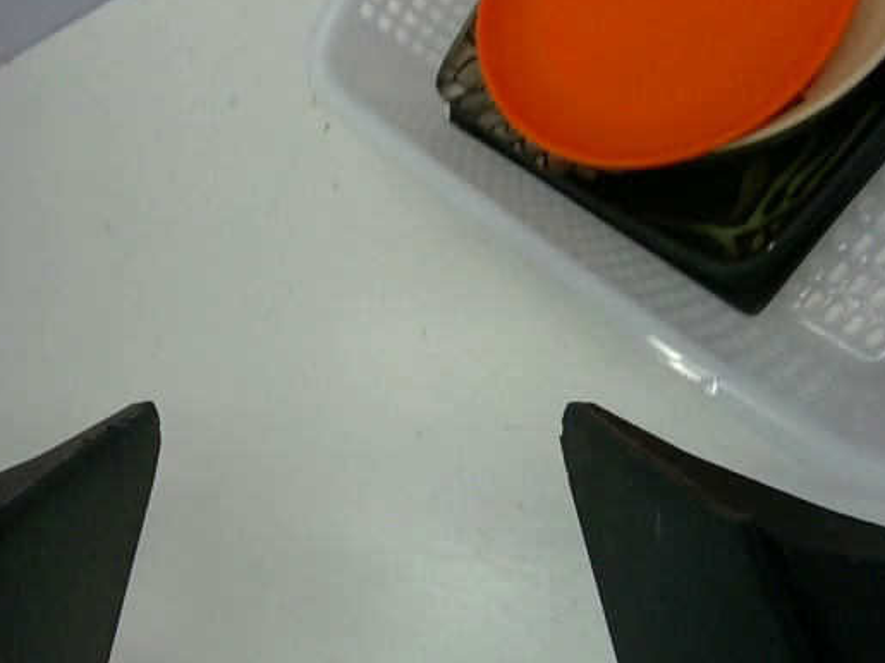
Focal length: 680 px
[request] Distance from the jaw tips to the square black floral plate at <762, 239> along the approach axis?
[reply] 11.6 centimeters
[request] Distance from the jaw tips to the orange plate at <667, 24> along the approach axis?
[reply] 19.7 centimeters
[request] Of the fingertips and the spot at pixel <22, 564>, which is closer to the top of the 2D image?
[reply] The fingertips
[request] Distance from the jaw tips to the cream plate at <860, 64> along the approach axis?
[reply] 14.3 centimeters
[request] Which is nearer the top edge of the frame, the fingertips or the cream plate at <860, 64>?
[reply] The cream plate at <860, 64>
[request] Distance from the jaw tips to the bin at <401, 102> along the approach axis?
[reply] 25.3 centimeters
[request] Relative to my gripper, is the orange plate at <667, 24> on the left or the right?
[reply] Right
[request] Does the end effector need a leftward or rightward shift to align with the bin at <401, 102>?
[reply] Right
